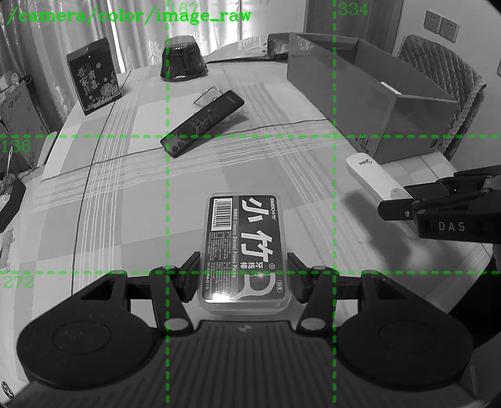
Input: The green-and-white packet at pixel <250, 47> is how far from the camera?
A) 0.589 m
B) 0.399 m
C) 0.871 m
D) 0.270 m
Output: A) 0.589 m
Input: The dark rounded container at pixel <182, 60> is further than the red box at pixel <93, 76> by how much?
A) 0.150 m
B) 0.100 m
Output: B) 0.100 m
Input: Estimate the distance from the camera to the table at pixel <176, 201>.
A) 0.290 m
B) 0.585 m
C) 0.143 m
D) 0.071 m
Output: A) 0.290 m
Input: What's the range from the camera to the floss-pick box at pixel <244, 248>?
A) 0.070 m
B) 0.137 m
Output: B) 0.137 m
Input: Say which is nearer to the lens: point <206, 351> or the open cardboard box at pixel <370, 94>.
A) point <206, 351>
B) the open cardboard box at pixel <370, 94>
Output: A) point <206, 351>
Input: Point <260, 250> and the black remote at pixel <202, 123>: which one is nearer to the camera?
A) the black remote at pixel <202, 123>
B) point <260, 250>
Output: B) point <260, 250>
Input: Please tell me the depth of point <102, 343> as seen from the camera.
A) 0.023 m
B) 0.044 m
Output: B) 0.044 m
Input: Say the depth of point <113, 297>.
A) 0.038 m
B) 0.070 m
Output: B) 0.070 m
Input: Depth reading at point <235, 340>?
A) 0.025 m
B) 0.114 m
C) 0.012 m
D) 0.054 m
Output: D) 0.054 m
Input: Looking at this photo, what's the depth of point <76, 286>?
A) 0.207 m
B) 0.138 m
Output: A) 0.207 m
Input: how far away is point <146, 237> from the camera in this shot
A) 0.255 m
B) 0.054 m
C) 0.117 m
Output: A) 0.255 m
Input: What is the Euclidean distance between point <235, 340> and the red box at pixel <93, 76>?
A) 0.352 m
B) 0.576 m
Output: B) 0.576 m
